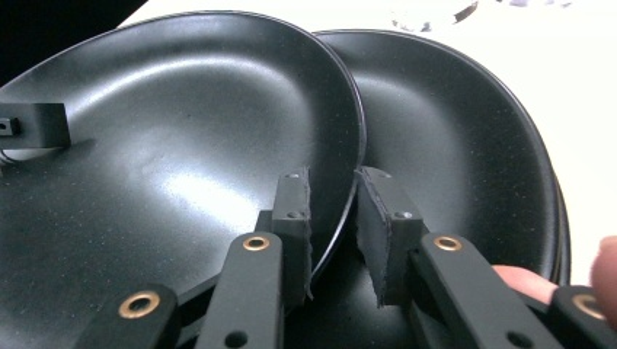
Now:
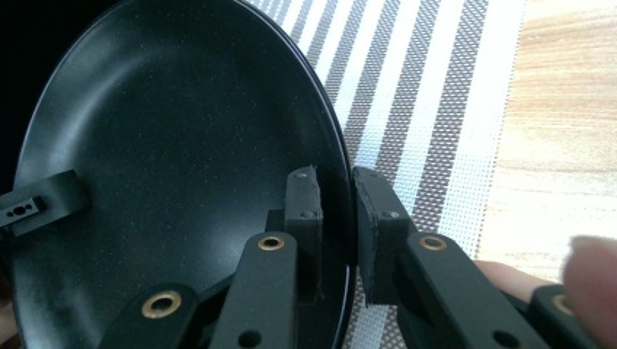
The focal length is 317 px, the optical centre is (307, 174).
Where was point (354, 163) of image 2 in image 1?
[241, 14]
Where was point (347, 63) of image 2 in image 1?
out of view
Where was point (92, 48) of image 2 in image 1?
out of view
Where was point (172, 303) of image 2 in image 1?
on the gripper
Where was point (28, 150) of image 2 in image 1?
out of view
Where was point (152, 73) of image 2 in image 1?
out of view
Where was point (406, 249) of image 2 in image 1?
on the gripper
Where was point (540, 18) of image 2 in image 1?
out of view
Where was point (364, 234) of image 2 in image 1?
on the gripper
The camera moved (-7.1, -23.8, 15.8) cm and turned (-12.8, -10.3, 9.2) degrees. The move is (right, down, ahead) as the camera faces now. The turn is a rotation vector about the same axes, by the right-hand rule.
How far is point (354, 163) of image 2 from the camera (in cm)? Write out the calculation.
Same point in image 1: (241, 14)
Lens distortion: small
Corrected for the turn = (241, 14) rotated by (12.8, 10.3, -9.2) degrees = (260, -70)
Shift in y = -70 − 163 = -233 px
Pixels from centre = -70 − 174 = -244 px
Depth = (focal length × move down − pixels from centre × move ahead) / shift = (317 × (-23.8) − (-244) × 15.8) / (-233) = (-7544.6 − (-3855.2)) / (-233) = -3689.4 / (-233) = 15.8 cm
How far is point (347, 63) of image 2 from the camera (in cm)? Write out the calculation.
Same point in image 1: out of view, so can't triangulate
Depth by eye ≈ 18.3 cm
